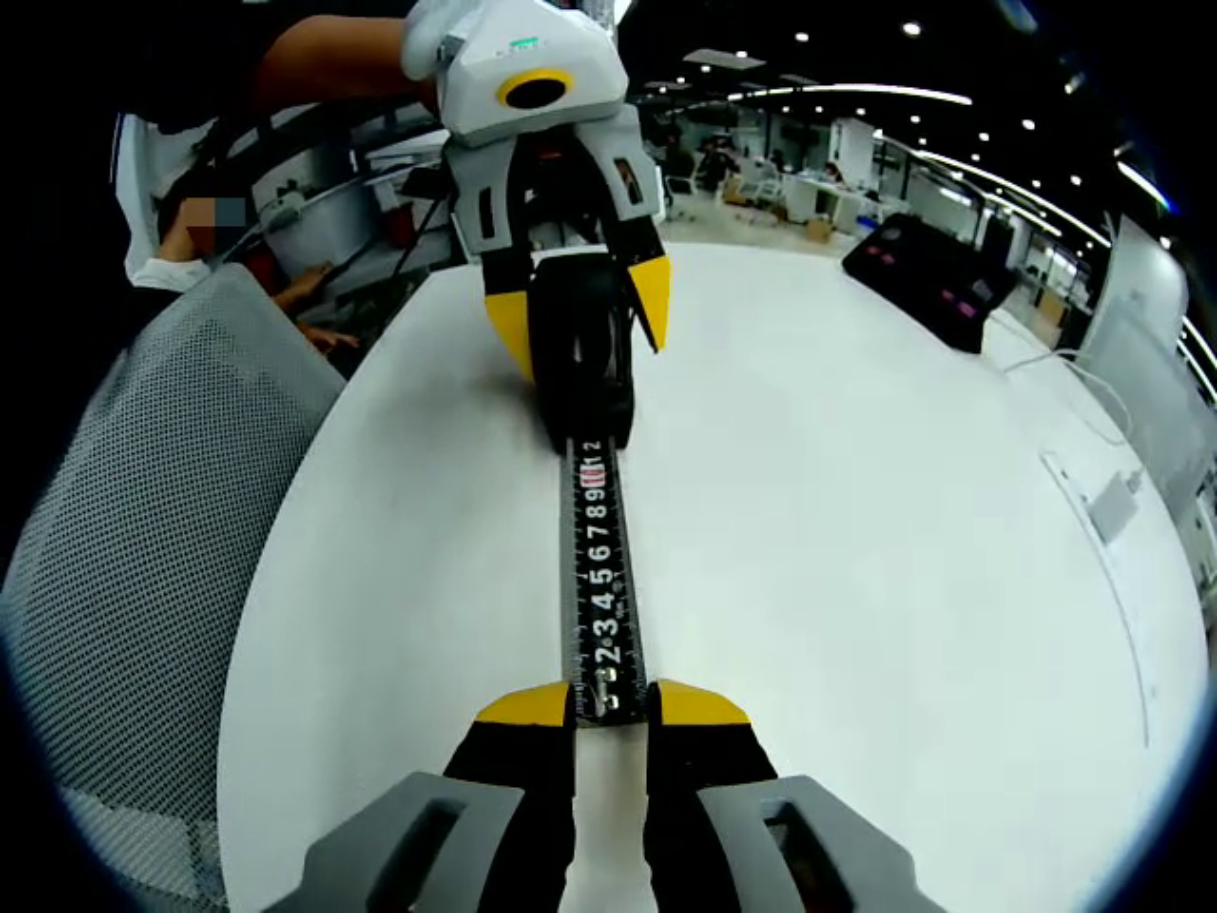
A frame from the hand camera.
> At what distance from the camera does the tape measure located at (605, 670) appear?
4.7 in
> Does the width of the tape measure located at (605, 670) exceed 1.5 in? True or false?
false
